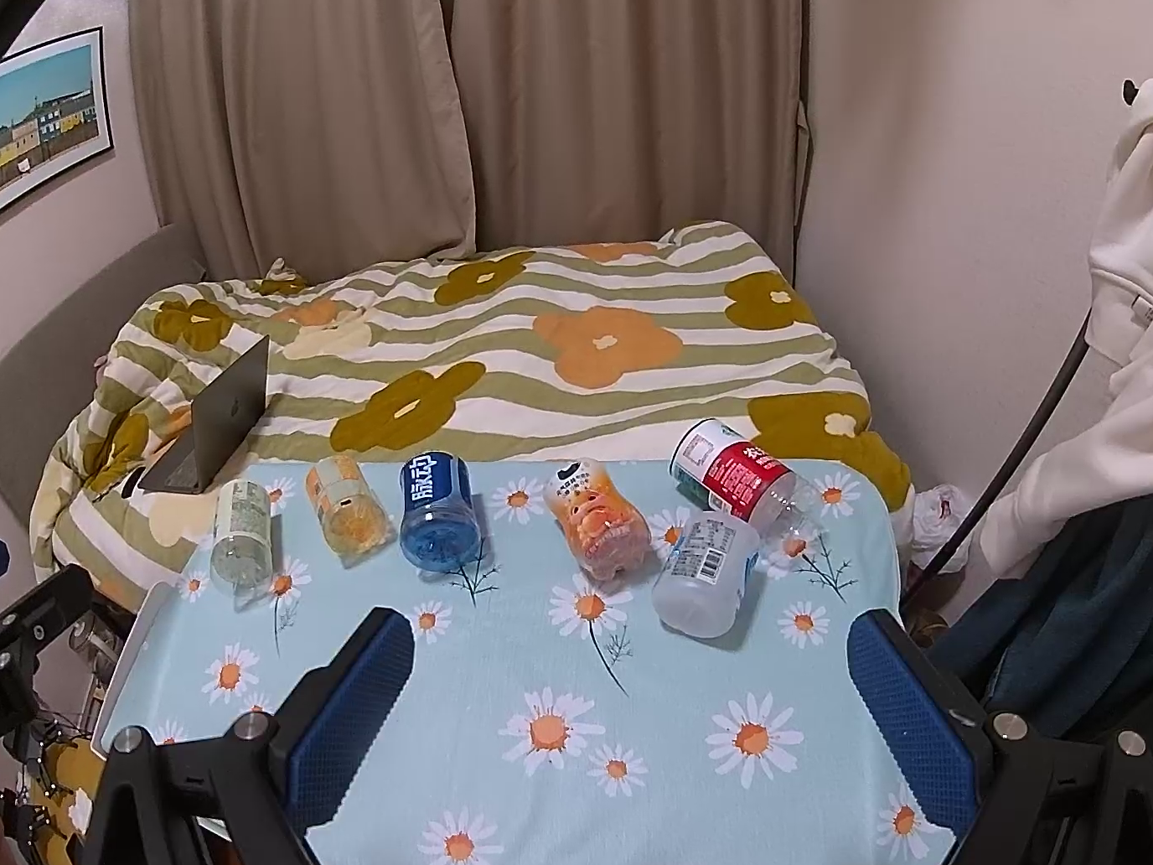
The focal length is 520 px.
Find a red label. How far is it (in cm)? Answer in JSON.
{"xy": [744, 469], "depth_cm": 40.2}
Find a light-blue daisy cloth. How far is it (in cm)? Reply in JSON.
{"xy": [572, 761], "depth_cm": 29.3}
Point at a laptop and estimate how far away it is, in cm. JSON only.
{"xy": [228, 409], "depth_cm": 76.9}
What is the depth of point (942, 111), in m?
0.611
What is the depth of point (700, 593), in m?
0.323
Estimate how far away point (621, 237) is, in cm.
151.2
